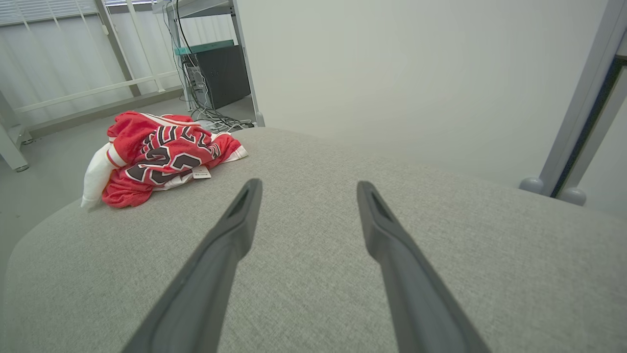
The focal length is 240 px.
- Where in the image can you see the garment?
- (156, 157)
